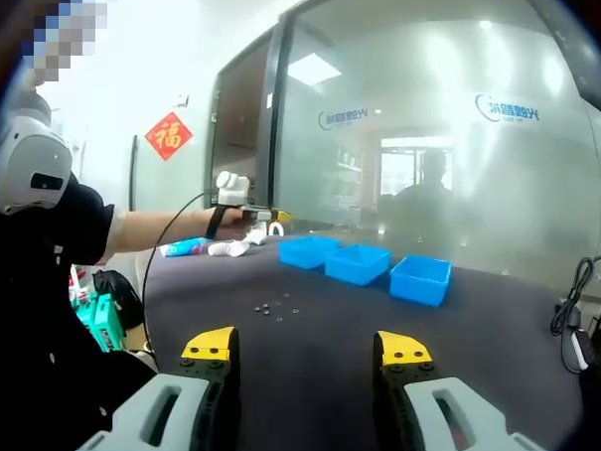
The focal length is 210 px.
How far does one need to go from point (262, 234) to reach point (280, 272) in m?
0.327

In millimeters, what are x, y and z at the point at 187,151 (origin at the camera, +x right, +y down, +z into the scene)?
(-988, -650, 1566)

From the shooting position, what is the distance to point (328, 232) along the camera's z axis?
0.877 m

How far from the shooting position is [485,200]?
444 millimetres

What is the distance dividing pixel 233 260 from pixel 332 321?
0.383 m

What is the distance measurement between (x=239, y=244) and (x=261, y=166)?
0.570 meters

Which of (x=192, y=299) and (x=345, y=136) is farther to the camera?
(x=345, y=136)

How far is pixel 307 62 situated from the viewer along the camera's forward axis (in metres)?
0.859

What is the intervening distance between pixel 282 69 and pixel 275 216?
3.379 feet

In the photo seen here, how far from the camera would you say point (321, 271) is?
1.716 feet

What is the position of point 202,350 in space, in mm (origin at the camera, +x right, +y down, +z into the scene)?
(-46, 56, 77)

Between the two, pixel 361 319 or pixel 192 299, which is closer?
pixel 361 319

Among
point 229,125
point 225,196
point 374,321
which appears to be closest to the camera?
point 374,321

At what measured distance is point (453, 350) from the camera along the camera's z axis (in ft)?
0.613

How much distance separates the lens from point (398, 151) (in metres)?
0.632

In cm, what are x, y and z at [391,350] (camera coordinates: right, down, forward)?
(4.1, 5.7, 7.7)

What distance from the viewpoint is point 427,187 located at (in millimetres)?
578

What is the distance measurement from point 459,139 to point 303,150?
0.663m

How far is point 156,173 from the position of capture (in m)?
1.429

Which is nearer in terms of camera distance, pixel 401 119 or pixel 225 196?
pixel 225 196

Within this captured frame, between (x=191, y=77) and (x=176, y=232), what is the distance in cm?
190.2

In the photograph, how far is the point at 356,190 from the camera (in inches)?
30.22

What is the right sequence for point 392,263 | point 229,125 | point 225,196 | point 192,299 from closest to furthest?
point 192,299, point 225,196, point 392,263, point 229,125
